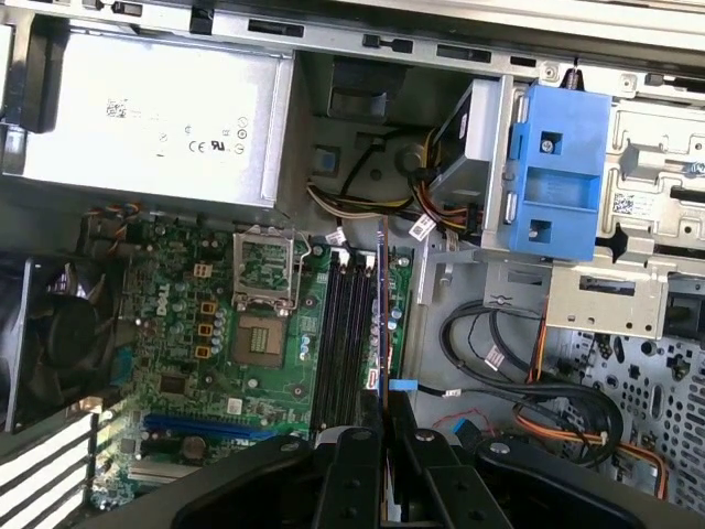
* **the blue drive bracket at pixel (x=559, y=146) estimated length (cm):** 8
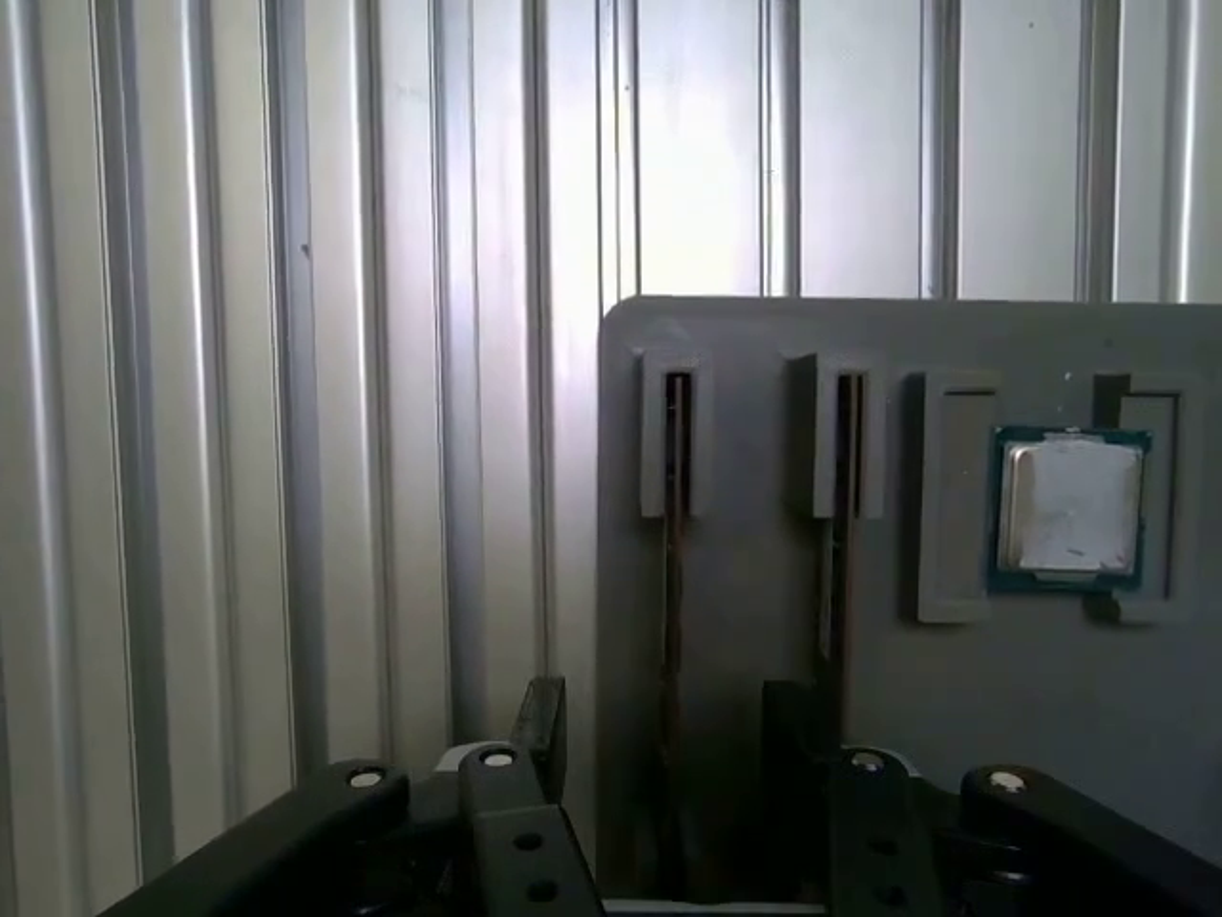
* **the grey holder block at pixel (x=951, y=597) estimated length (cm):** 6
